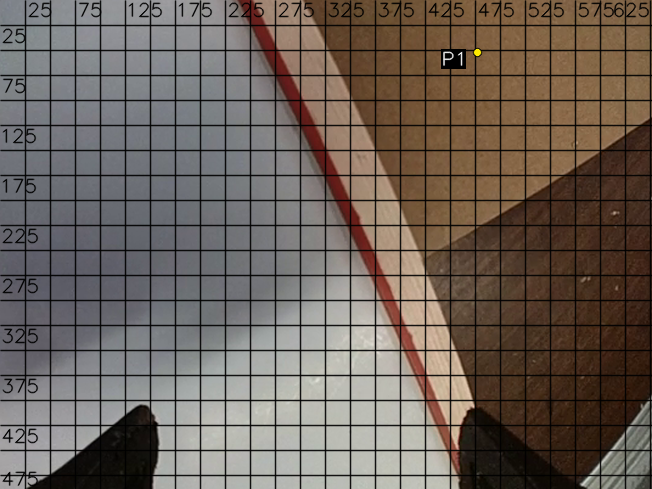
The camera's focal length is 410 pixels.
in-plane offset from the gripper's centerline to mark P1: 3 inches right, then 4 inches up
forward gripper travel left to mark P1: 5 inches
